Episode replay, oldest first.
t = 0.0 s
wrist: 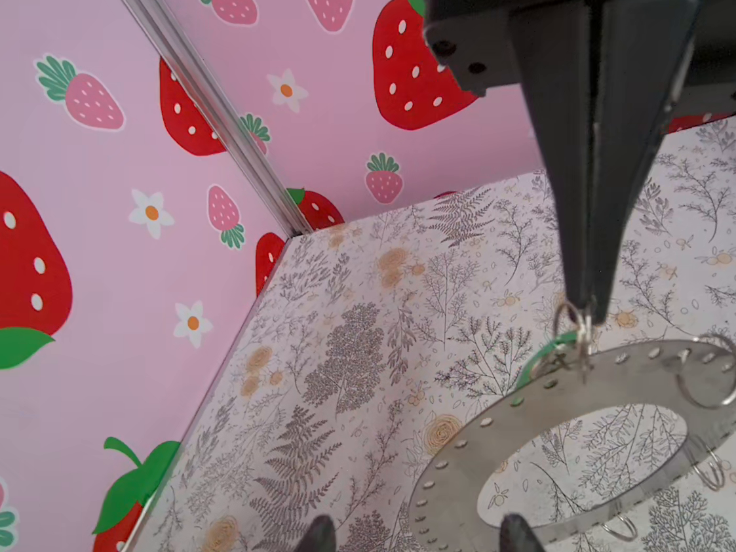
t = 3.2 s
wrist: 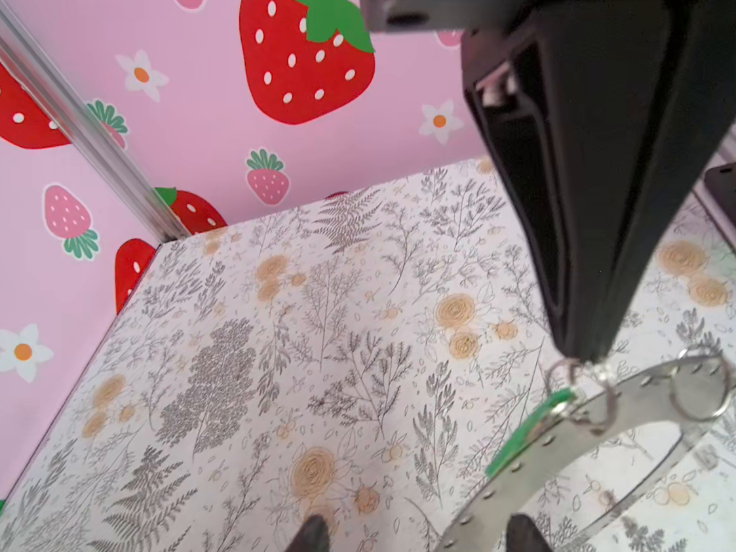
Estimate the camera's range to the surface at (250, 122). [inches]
approximately 25.9 inches
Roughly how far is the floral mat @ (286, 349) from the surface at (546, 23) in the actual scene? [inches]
approximately 17.0 inches
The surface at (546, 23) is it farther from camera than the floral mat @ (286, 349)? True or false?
false
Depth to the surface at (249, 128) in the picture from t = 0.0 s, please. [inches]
approximately 30.3 inches
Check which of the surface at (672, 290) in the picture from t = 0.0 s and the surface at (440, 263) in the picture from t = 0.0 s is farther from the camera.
the surface at (440, 263) in the picture from t = 0.0 s
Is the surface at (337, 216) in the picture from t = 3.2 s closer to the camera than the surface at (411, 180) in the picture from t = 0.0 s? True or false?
true
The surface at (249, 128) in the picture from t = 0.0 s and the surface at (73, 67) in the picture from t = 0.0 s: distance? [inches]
approximately 9.7 inches
